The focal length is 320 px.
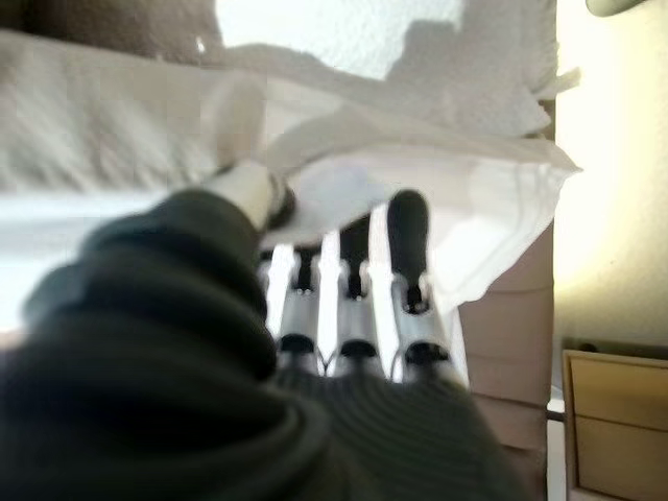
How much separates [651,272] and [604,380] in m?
0.264

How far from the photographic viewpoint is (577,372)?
0.758 metres

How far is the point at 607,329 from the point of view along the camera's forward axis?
2.377 ft

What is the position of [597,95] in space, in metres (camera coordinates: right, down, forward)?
(0.458, -0.213, 0.531)

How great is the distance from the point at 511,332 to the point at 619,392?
0.352 m

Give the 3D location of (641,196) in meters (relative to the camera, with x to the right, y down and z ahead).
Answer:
(0.573, -0.055, 0.575)

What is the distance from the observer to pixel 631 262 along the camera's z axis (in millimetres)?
633

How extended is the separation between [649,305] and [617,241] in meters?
0.169

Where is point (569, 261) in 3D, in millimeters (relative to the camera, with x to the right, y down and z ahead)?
(528, 67, 678)

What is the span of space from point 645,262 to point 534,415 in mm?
369

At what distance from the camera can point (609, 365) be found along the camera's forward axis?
2.427 ft

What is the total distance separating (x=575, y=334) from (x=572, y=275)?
0.577 ft

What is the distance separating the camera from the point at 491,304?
0.568 m

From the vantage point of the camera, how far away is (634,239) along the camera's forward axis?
0.612m

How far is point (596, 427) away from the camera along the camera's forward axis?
0.668 metres

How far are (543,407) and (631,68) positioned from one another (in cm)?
62.5

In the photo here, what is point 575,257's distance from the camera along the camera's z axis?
2.194 ft

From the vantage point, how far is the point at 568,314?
74.1 centimetres
